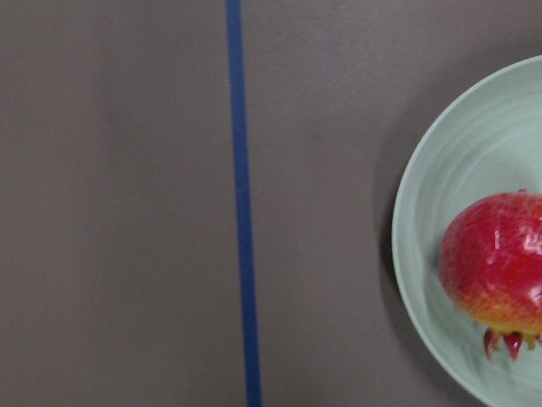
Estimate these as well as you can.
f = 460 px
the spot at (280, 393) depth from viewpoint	298 mm.
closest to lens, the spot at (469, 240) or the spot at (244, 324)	The spot at (469, 240).
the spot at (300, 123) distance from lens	302 mm.
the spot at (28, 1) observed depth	312 mm.
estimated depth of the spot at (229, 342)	300 mm.
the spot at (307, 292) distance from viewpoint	299 mm.
